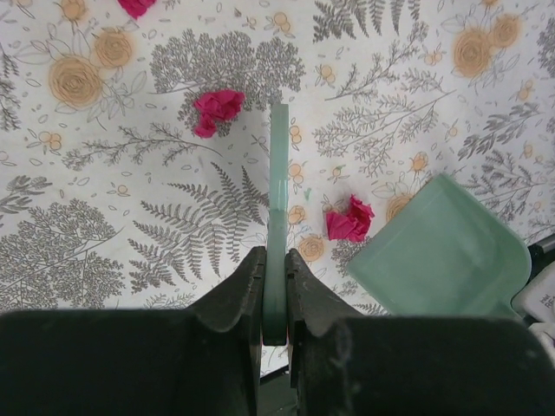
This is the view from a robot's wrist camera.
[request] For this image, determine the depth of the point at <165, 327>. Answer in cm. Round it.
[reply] 3 cm
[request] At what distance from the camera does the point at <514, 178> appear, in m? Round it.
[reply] 0.38 m
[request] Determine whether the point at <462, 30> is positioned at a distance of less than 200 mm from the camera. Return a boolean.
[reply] false
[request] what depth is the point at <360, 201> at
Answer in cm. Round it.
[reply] 34 cm
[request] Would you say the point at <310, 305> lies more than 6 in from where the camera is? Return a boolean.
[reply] false
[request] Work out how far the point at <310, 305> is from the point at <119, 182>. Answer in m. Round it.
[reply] 0.26 m
